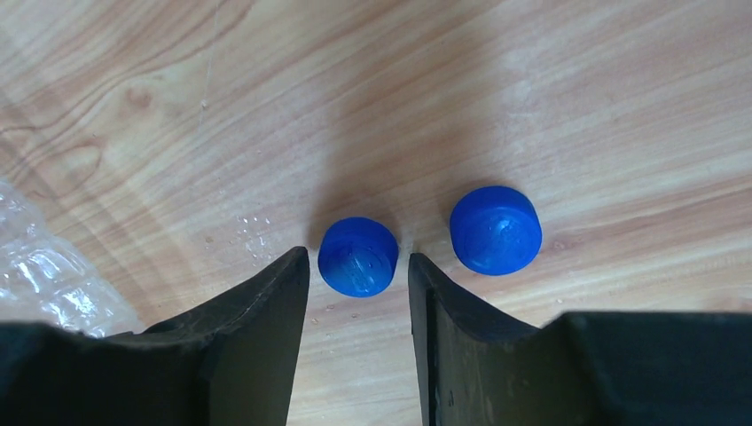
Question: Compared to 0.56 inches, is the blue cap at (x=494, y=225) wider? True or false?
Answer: true

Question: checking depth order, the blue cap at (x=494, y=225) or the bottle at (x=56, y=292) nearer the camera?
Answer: the blue cap

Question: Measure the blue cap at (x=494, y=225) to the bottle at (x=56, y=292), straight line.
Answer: approximately 8.3 inches

